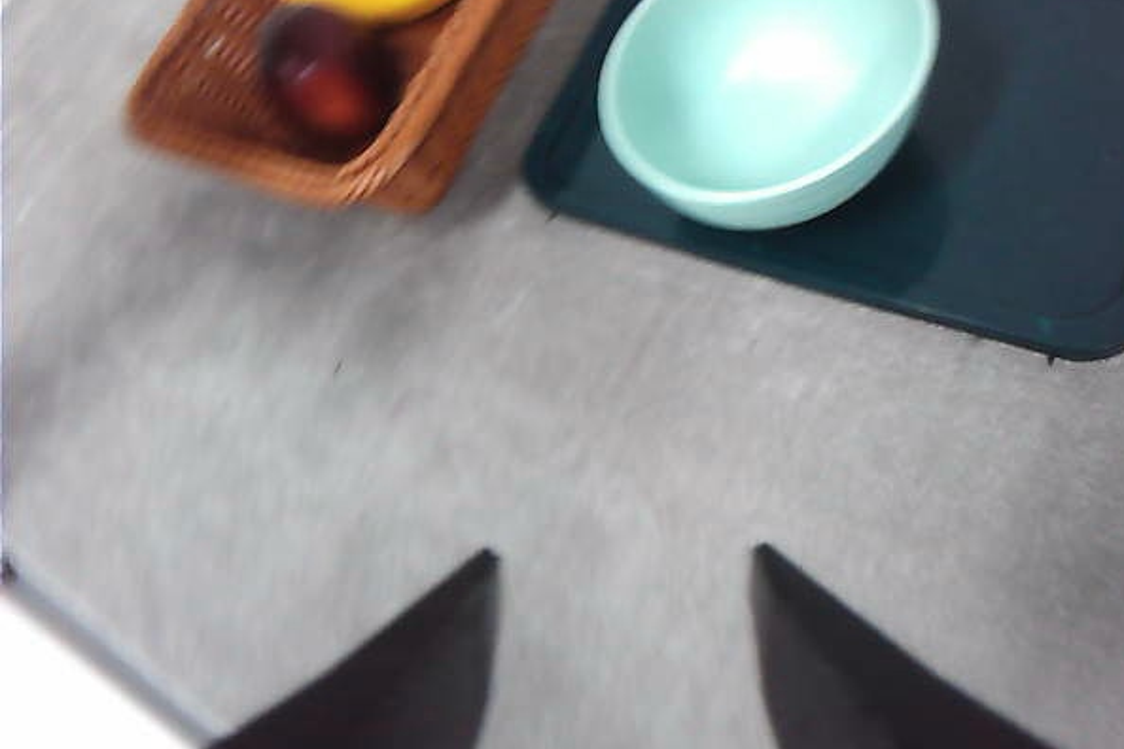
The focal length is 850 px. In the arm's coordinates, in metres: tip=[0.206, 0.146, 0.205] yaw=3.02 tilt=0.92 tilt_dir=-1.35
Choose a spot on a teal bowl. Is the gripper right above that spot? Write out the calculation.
Teal bowl: pixel (769, 70)
Going straight down, the gripper lands at: (850, 707)
Gap right in the image ~ 0.000 m
Gap up in the image ~ 0.253 m
Image right, in the arm's axes = (cos(yaw), sin(yaw)) = (cos(3.02), sin(3.02)) = (-0.993, 0.121)
Image up, in the arm's axes = (-sin(yaw), cos(yaw)) = (-0.121, -0.993)
Move = gap right * image right + gap up * image up = 0.000 * (-0.993, 0.121) + 0.253 * (-0.121, -0.993) = (-0.031, -0.251) m
Target = tip + move = (0.206, 0.146) + (-0.031, -0.251) = (0.175, -0.105) m
Length of the move = sqrt((-0.031)**2 + (-0.251)**2) = 0.253 m
Lined up (within 0.02 m)? 0.253 >= 0.02, so no
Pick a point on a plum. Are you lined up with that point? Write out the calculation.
Plum: pixel (328, 74)
Going straight down, the gripper lands at: (850, 707)
Gap right in the image ~ -0.196 m
Gap up in the image ~ 0.278 m
Image right, in the arm's axes = (cos(yaw), sin(yaw)) = (cos(3.02), sin(3.02)) = (-0.993, 0.121)
Image up, in the arm's axes = (-sin(yaw), cos(yaw)) = (-0.121, -0.993)
Move = gap right * image right + gap up * image up = -0.196 * (-0.993, 0.121) + 0.278 * (-0.121, -0.993) = (0.161, -0.300) m
Target = tip + move = (0.206, 0.146) + (0.161, -0.300) = (0.367, -0.154) m
Length of the move = sqrt(0.161**2 + (-0.300)**2) = 0.340 m
Lined up (within 0.02 m)? 0.340 >= 0.02, so no
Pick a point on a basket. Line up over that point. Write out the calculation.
Basket: pixel (407, 127)
Going straight down, the gripper lands at: (850, 707)
Gap right in the image ~ -0.143 m
Gap up in the image ~ 0.225 m
Image right, in the arm's axes = (cos(yaw), sin(yaw)) = (cos(3.02), sin(3.02)) = (-0.993, 0.121)
Image up, in the arm's axes = (-sin(yaw), cos(yaw)) = (-0.121, -0.993)
Move = gap right * image right + gap up * image up = -0.143 * (-0.993, 0.121) + 0.225 * (-0.121, -0.993) = (0.115, -0.241) m
Target = tip + move = (0.206, 0.146) + (0.115, -0.241) = (0.321, -0.095) m
Length of the move = sqrt(0.115**2 + (-0.241)**2) = 0.267 m
Already lined up (within 0.02 m)? 0.267 >= 0.02, so no
